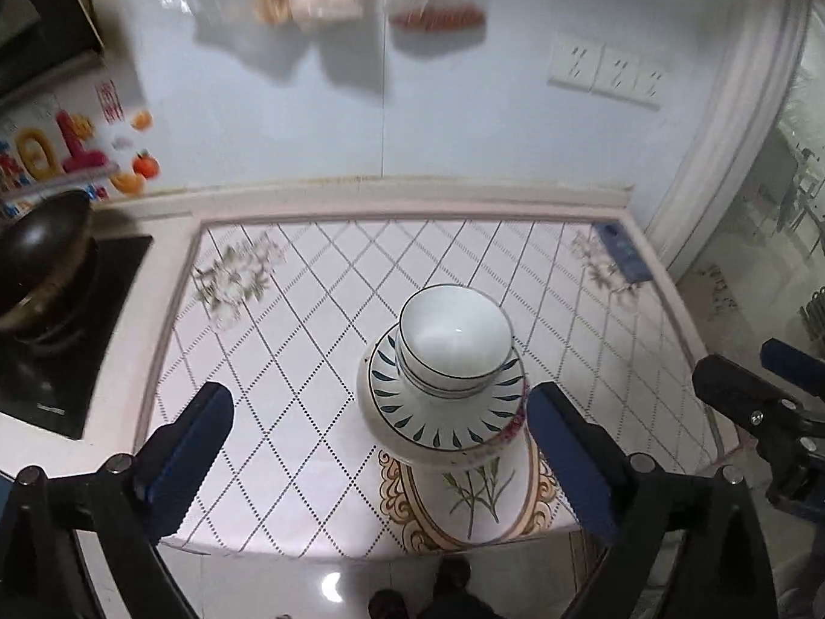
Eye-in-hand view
Let's figure out how wide the white bowl at (454, 332) is. I need it in millimetres.
about 109 millimetres

